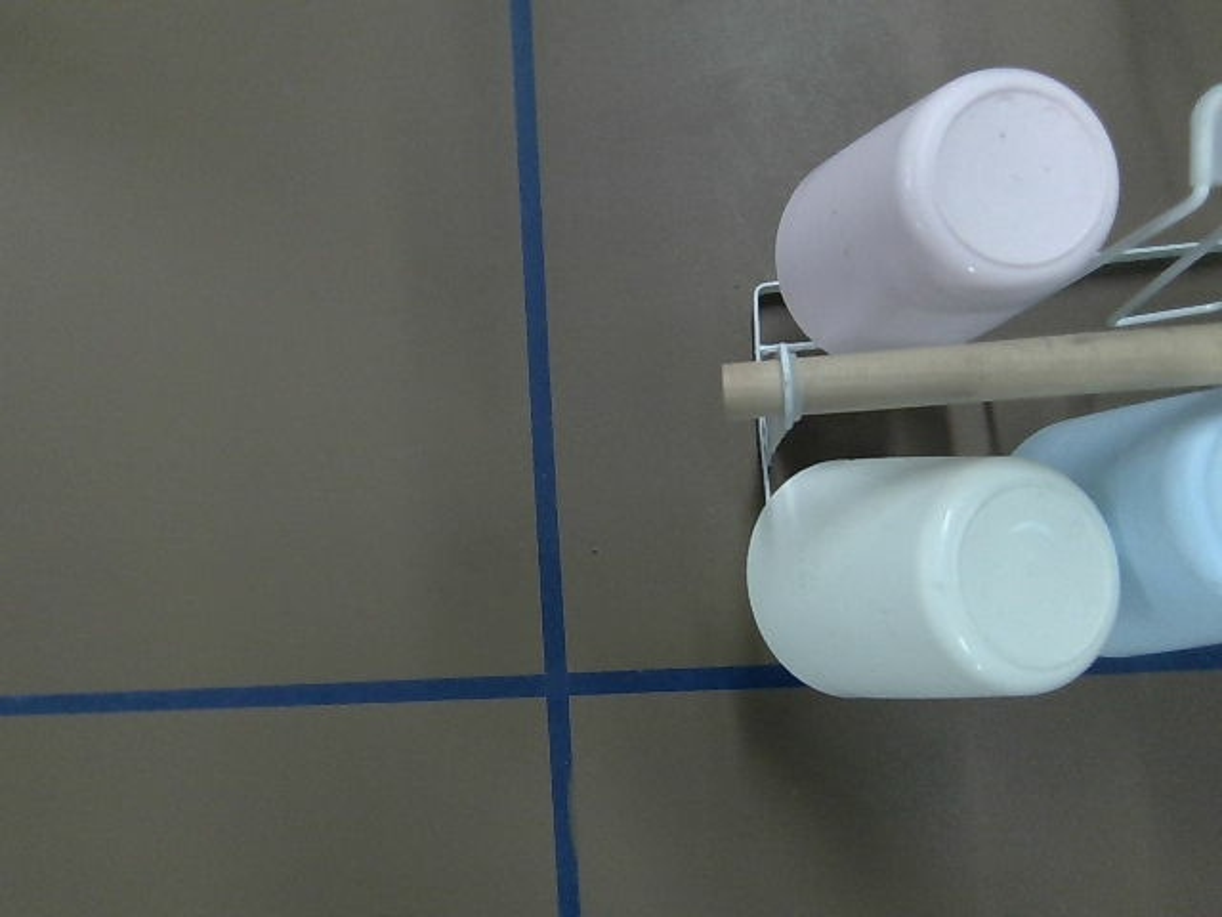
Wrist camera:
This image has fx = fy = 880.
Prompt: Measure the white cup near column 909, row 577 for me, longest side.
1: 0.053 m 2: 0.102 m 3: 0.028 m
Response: 2: 0.102 m

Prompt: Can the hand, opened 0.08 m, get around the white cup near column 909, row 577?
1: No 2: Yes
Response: 2: Yes

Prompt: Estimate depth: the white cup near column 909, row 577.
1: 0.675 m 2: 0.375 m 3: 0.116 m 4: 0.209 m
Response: 4: 0.209 m

